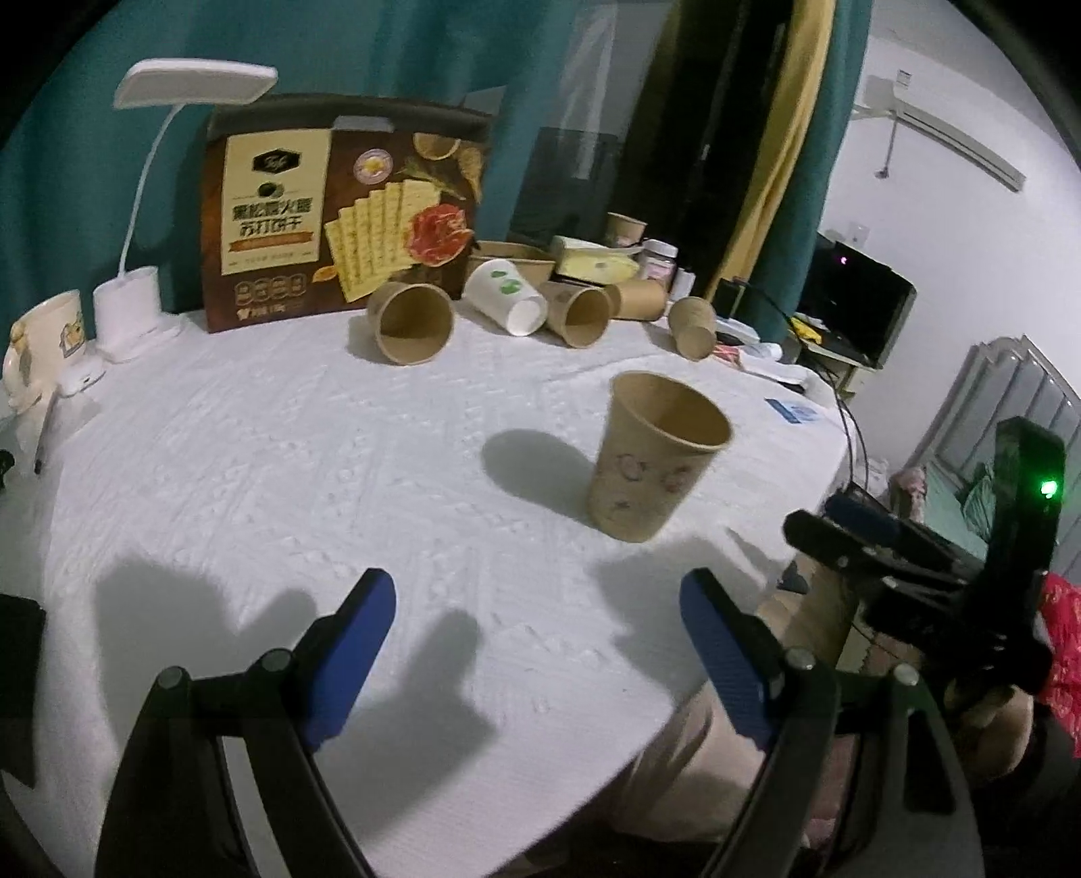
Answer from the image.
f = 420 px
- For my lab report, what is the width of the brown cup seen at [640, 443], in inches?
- ~2.2 in
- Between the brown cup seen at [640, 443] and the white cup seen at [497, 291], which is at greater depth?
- the white cup
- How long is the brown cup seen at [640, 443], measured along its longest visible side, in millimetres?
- ~100 mm
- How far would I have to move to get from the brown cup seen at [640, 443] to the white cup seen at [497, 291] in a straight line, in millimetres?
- ~304 mm
